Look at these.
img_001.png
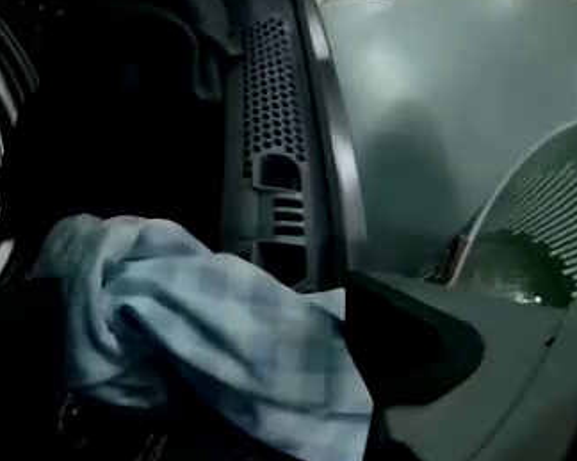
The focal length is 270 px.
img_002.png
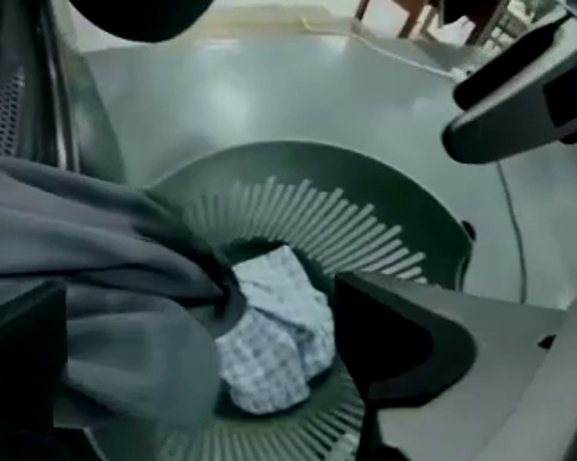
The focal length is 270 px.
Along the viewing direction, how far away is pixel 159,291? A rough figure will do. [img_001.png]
9 cm
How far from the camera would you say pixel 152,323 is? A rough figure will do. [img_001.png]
9 cm
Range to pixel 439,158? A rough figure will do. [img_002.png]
71 cm
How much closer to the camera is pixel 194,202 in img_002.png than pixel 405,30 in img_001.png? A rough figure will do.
28 cm
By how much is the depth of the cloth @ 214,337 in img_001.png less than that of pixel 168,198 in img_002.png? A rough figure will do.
13 cm
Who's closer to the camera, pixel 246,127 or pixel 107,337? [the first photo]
pixel 107,337
